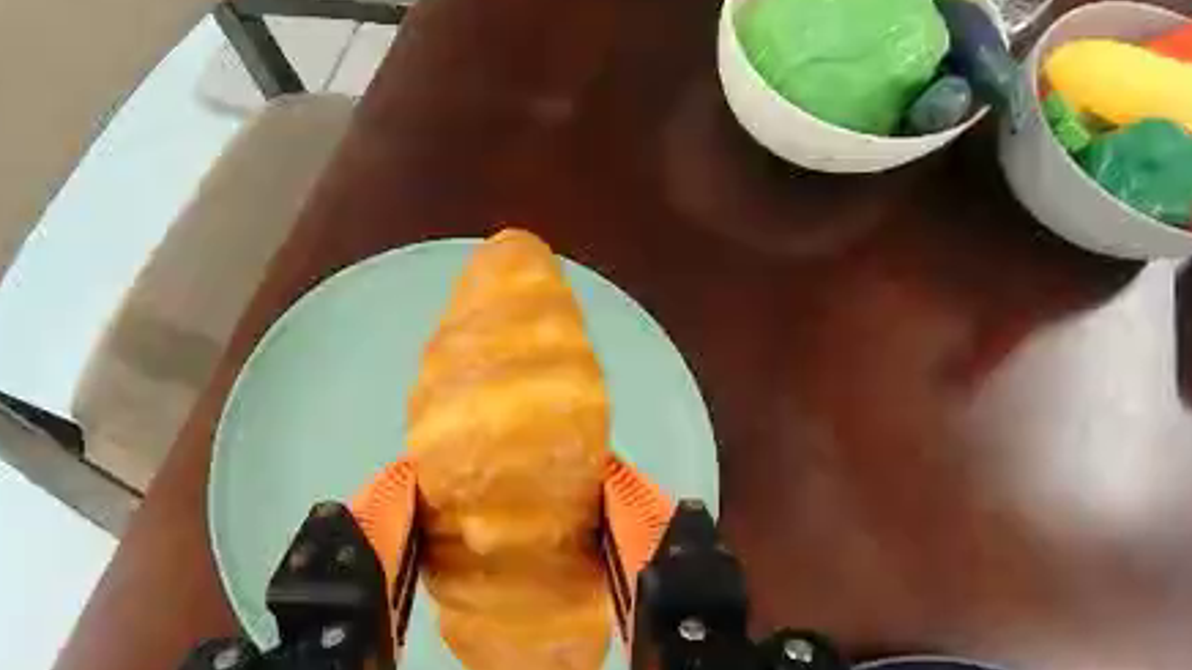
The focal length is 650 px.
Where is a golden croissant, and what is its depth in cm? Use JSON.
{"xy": [512, 408], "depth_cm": 17.0}
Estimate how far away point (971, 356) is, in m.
0.386
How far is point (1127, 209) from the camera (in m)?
0.348
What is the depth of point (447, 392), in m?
0.180
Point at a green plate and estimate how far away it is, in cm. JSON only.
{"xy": [310, 422], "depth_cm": 35.2}
